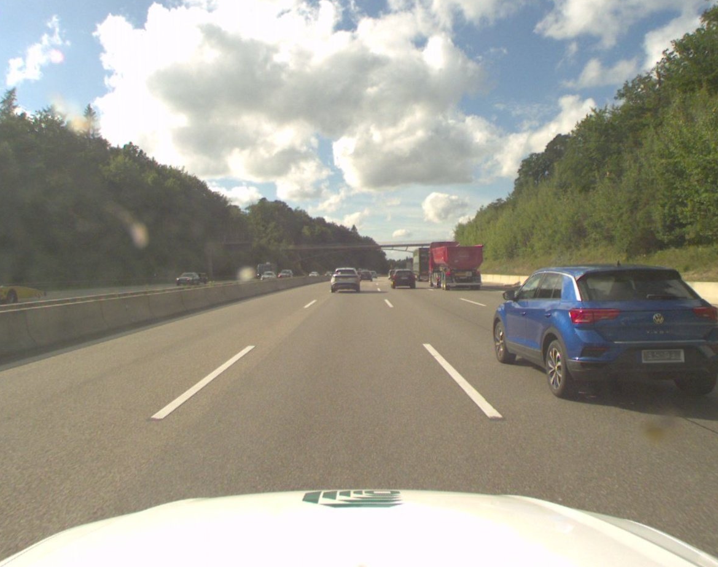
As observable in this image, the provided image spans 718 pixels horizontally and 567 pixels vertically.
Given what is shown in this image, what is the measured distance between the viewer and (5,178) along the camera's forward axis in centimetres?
5843

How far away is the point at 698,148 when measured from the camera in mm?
31210

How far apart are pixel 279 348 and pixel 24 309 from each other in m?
6.72

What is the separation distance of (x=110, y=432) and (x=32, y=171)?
72.6m

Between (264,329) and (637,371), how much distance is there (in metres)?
11.0

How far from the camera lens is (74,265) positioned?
6653cm

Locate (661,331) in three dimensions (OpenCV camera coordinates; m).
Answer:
(2.63, 0.41, 5.30)

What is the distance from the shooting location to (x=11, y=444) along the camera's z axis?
5.33 meters

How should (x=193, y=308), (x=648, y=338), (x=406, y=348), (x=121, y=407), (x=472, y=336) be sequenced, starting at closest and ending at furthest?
(x=648, y=338)
(x=121, y=407)
(x=406, y=348)
(x=472, y=336)
(x=193, y=308)

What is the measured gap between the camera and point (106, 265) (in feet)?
252

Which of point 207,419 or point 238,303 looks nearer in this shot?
point 207,419

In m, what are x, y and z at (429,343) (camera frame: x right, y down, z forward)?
(1.37, 1.19, 12.07)

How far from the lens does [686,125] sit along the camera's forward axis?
1241 inches

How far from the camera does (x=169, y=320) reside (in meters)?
18.2

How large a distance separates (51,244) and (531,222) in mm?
55463

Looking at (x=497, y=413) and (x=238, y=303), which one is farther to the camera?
(x=238, y=303)

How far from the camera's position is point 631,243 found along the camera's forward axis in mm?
39714

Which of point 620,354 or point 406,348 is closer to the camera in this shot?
point 620,354

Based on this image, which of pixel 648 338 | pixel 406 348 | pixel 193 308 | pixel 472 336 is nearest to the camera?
pixel 648 338

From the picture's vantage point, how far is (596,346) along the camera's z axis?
5.81m

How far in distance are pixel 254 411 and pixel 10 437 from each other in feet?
7.70

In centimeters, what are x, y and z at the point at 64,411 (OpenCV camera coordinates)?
(-328, 139, 656)

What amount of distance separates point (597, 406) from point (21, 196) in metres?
67.3
